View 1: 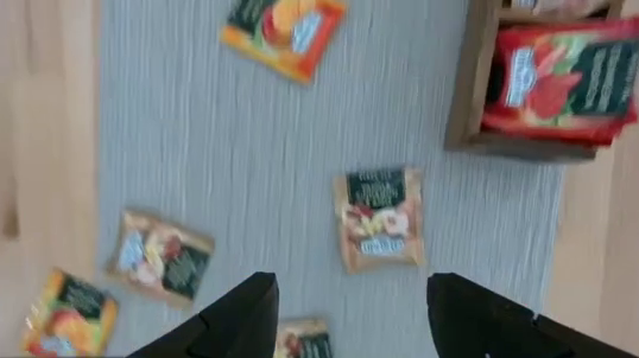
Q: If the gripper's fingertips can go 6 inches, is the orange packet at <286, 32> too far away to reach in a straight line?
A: yes
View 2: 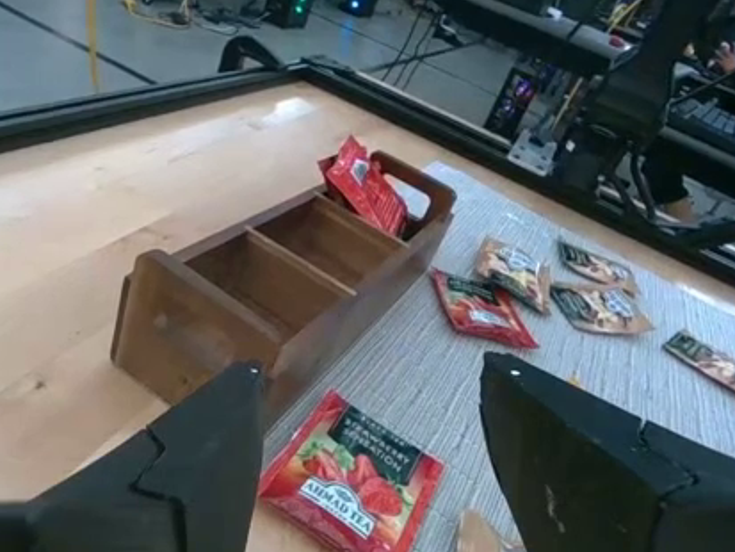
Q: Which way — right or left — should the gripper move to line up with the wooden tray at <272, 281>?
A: left
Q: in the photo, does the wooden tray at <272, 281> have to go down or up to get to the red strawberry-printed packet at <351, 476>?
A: down
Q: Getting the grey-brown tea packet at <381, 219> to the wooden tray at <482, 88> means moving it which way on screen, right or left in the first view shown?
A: right
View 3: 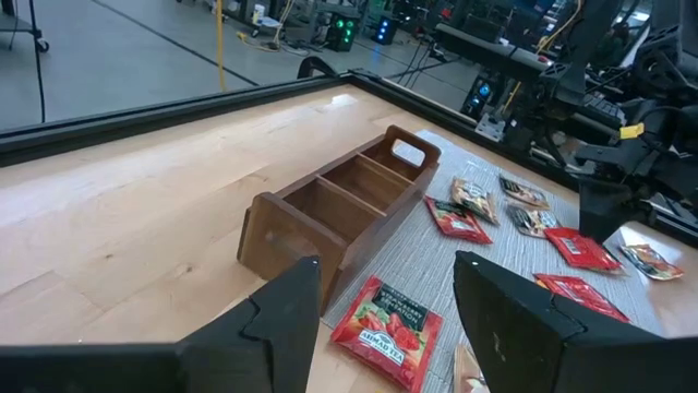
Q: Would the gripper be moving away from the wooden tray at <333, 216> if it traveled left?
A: no
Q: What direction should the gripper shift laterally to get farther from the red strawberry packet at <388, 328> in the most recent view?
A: left
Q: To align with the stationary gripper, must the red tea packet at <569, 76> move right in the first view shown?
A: no
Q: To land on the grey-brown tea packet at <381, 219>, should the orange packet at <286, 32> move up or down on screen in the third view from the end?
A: down
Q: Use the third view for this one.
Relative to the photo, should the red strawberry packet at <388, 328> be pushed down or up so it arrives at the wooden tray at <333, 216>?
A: up
